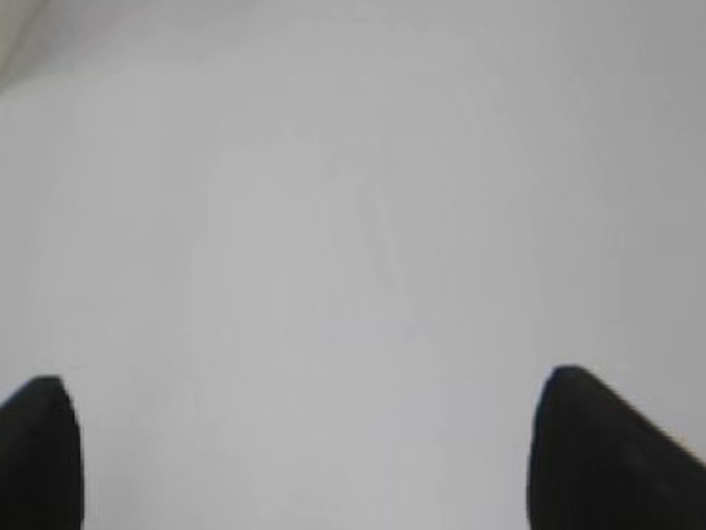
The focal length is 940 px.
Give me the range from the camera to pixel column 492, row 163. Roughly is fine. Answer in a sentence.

Pixel column 492, row 163 is at a depth of 427mm.

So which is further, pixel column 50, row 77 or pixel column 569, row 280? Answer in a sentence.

Checking pixel column 50, row 77 against pixel column 569, row 280, the farther from the camera turns out to be pixel column 50, row 77.

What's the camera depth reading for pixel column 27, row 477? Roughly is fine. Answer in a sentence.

Relative to the camera, pixel column 27, row 477 sits at a depth of 99mm.

